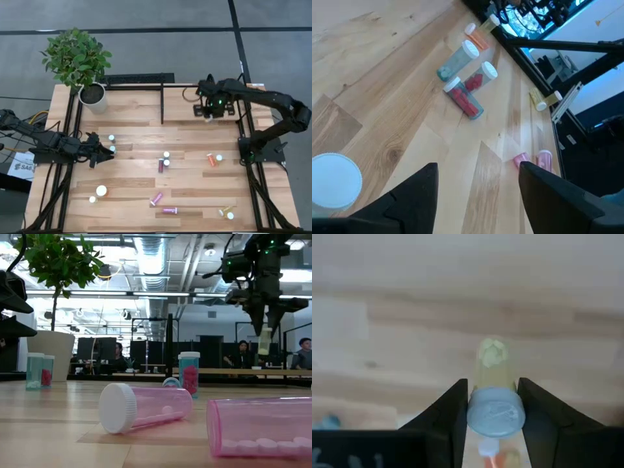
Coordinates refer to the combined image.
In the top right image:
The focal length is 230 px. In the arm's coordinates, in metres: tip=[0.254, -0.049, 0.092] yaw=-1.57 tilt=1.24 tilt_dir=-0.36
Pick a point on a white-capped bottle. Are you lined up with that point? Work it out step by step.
White-capped bottle: at (323, 186)
Spot straight below the gripper: (367, 230)
Gap right in the picture ≈ -0.052 m
Gap up in the picture ≈ -0.010 m, after correcting for the viewing angle (in raw pixels, the point is above the landing spot)
Picture right, in the arm's axes = (cos(yaw), sin(yaw)) = (cos(-1.57), sin(-1.57)) = (0.001, -1.000)
Picture up, in the arm's axes = (-sin(yaw), cos(yaw)) = (1.000, 0.001)
Move = gap right × picture right + gap up × picture up = -0.052 × (0.001, -1.000) + (-0.010) × (1.000, 0.001) = (-0.010, 0.052) m
New position = tip + move = (0.254, -0.049) + (-0.010, 0.052) = (0.244, 0.003) m
Distance to move = √((-0.010)² + 0.052²) = 0.053 m
Lined up (within 0.02 m)? 0.053 ≥ 0.02, so no
